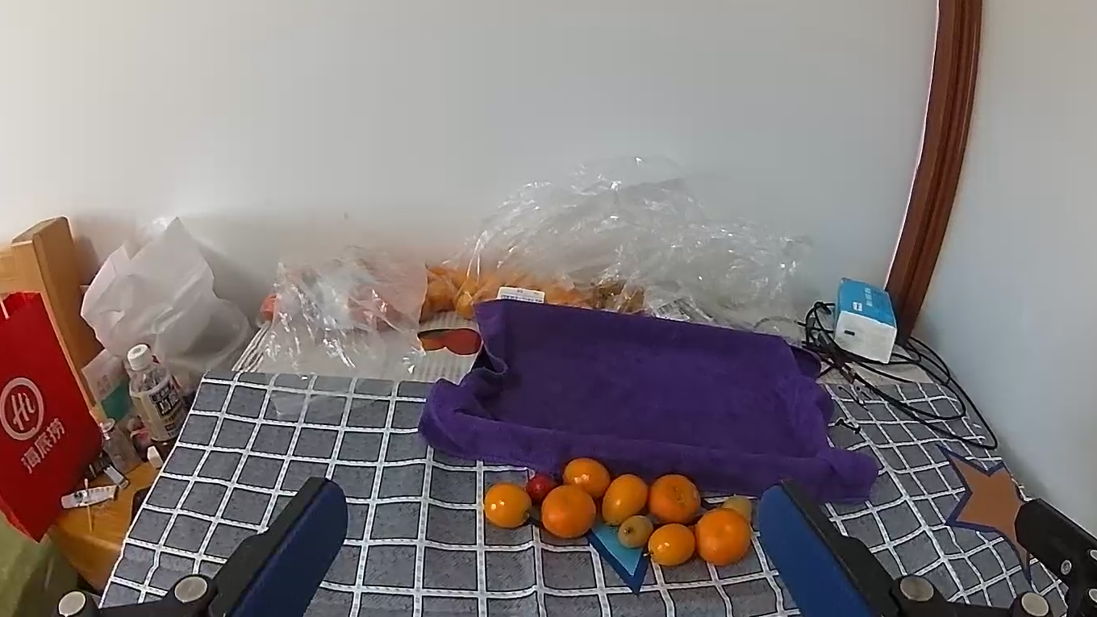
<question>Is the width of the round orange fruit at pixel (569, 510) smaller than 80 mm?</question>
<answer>Yep</answer>
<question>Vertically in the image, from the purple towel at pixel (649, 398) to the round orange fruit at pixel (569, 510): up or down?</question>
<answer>Down</answer>
